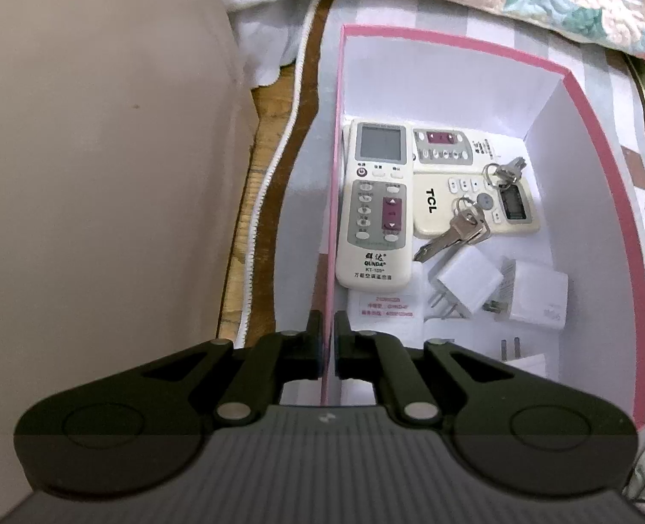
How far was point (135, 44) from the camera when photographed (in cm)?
10.0

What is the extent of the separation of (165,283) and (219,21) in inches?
7.05

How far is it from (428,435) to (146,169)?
0.509 feet

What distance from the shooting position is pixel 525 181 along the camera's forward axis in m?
0.247

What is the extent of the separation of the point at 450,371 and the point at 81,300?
0.422 ft

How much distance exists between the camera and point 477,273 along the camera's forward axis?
217mm

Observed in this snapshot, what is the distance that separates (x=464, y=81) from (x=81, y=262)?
291 millimetres

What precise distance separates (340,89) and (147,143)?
117mm

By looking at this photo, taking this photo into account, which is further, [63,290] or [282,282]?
[282,282]

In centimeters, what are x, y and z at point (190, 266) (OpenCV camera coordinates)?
(-8.5, 0.3, 19.6)

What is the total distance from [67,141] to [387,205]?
7.76 inches

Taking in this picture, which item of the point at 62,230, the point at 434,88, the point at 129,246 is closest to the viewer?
the point at 62,230

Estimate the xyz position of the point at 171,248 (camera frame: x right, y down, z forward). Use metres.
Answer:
(-0.086, -0.007, 0.170)

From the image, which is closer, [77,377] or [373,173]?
[77,377]

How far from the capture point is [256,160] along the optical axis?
287 mm

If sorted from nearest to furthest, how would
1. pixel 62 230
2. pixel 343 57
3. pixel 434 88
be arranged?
pixel 62 230
pixel 343 57
pixel 434 88

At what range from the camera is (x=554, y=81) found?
7.57 inches

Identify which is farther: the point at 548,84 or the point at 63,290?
the point at 548,84

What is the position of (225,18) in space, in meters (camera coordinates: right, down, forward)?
(-0.071, -0.176, 0.176)

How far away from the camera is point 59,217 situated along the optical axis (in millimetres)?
83

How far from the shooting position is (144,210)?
5.46 inches

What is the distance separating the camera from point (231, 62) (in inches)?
8.08

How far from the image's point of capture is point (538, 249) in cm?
24.3
